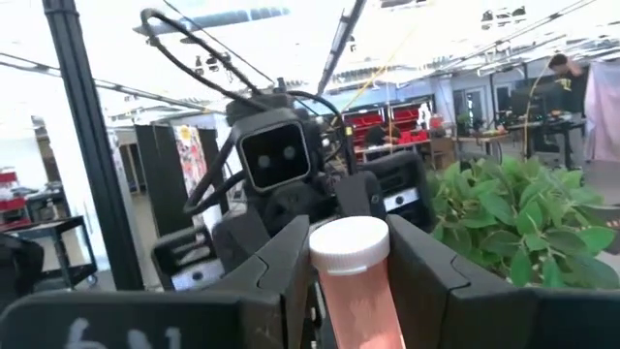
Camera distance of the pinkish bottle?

approx. 9.1 cm

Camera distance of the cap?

approx. 9.0 cm

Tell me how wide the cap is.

approx. 2.3 cm

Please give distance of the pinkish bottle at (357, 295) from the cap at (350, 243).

approx. 1.5 cm

